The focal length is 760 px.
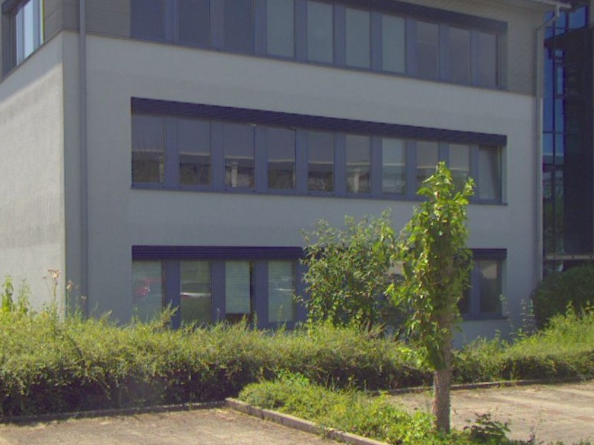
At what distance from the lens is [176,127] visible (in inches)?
685

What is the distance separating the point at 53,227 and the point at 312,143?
7.14 m

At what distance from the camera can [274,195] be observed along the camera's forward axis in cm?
1885

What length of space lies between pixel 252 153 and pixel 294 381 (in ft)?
36.1

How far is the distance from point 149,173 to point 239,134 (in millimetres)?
2645

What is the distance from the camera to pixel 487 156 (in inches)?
945

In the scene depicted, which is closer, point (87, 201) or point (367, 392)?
point (367, 392)

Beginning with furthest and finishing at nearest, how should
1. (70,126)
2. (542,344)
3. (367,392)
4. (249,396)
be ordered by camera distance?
(70,126)
(542,344)
(367,392)
(249,396)

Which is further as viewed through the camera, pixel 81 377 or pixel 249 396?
pixel 249 396

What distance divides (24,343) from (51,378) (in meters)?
0.61

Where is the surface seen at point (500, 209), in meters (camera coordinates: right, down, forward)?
(5.63, -0.28, 23.65)

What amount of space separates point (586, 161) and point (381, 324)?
55.8 feet

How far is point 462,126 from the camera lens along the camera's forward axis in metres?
22.9

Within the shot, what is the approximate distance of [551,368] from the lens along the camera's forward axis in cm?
1227

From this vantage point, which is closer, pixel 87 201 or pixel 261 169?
pixel 87 201

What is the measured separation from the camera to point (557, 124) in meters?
26.6

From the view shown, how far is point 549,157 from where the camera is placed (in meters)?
25.1

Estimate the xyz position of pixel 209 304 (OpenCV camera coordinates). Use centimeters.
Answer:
(-206, 188, 1786)

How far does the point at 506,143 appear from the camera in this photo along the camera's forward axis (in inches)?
952

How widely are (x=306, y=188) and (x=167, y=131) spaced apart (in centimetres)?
410

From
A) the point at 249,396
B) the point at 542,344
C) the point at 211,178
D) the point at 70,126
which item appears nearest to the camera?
the point at 249,396

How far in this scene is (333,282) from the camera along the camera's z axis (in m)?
12.8

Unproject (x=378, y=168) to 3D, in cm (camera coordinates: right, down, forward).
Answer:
(203, -134, 2115)
